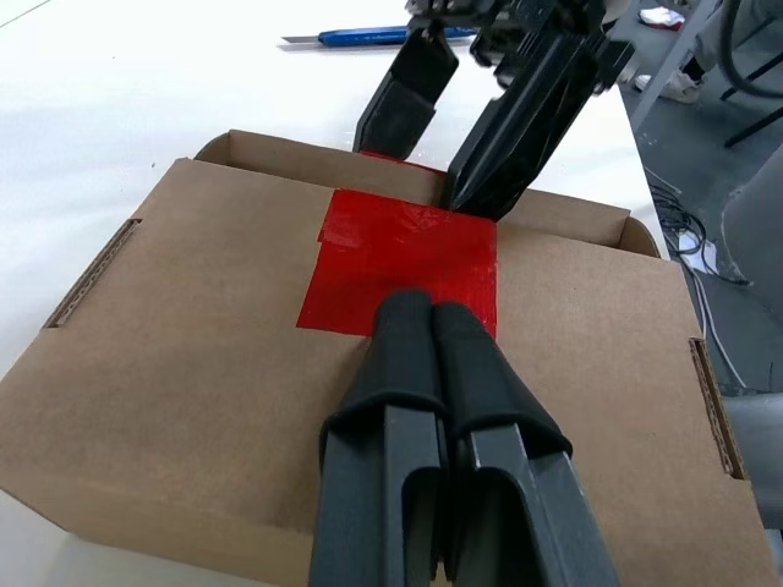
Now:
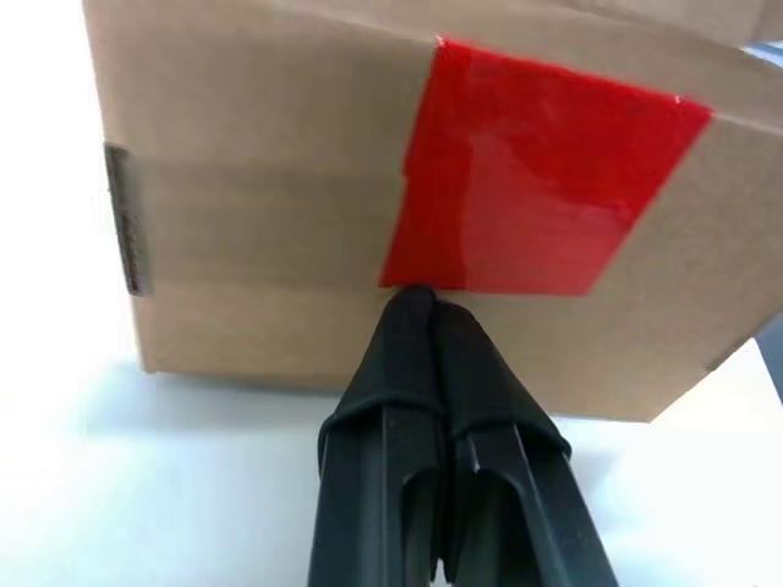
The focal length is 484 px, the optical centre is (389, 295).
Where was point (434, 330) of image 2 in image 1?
on the gripper
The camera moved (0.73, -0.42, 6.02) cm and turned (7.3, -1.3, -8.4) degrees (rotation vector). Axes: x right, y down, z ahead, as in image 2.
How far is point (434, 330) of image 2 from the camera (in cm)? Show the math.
Same point in image 1: it moves with the camera, so can't triangulate
Depth: about 7.4 cm
